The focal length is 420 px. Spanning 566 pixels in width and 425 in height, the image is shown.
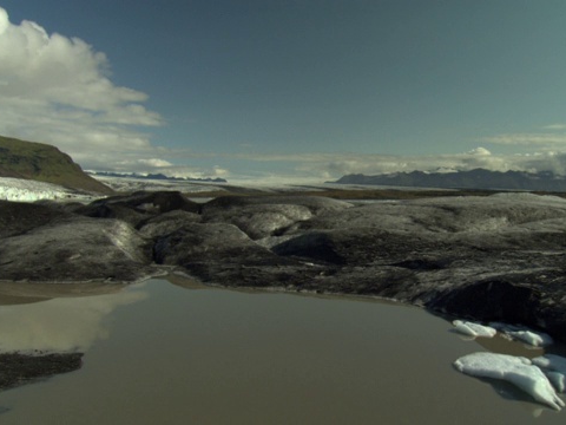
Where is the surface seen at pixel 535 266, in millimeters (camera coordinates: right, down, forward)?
(9977, 2127, 16961)

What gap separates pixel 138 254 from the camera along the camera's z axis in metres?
25.1

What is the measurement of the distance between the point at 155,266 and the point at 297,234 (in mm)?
10583

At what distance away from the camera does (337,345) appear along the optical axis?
33.7 feet

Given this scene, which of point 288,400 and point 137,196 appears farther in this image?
point 137,196

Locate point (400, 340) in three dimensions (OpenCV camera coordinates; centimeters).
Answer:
(297, 326, 1079)

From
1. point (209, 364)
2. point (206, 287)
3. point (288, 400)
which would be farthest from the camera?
point (206, 287)

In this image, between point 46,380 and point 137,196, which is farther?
point 137,196

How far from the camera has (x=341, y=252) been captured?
22.8m

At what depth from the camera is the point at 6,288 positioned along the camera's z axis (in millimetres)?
17309

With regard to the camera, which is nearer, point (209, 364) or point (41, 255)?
point (209, 364)

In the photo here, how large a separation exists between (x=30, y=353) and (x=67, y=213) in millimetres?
24764

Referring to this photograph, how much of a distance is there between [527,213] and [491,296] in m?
26.2

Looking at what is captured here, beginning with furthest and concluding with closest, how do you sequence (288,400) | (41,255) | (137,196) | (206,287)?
(137,196) → (41,255) → (206,287) → (288,400)

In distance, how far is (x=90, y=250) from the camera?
2214 cm

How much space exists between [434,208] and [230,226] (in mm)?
17528

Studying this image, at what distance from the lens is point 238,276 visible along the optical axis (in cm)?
1898

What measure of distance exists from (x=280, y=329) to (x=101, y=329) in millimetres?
4952

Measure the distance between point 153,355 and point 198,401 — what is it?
2.57 meters

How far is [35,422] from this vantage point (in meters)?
6.57

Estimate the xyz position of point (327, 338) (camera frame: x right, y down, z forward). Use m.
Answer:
(1.13, 3.25, 10.88)

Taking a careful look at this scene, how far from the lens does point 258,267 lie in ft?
67.7

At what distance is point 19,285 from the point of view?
18.0 meters
